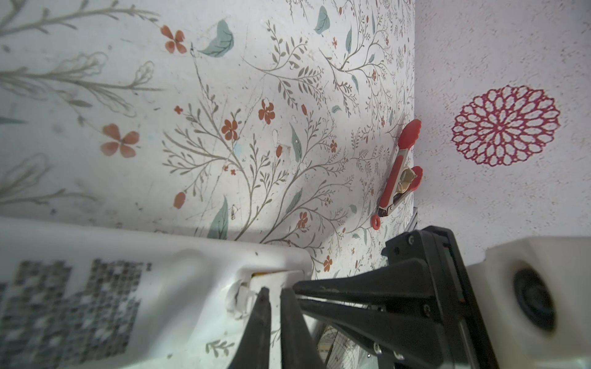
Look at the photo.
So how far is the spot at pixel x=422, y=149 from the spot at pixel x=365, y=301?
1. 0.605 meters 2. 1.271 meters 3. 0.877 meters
1. 0.605 meters
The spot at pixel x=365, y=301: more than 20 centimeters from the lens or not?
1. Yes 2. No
2. No
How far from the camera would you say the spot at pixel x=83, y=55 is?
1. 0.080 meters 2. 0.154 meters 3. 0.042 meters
1. 0.080 meters
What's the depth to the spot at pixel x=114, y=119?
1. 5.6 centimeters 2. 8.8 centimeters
2. 8.8 centimeters
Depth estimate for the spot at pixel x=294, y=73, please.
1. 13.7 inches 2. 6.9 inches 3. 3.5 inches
2. 6.9 inches
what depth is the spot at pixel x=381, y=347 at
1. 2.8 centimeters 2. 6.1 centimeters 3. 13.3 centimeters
3. 13.3 centimeters
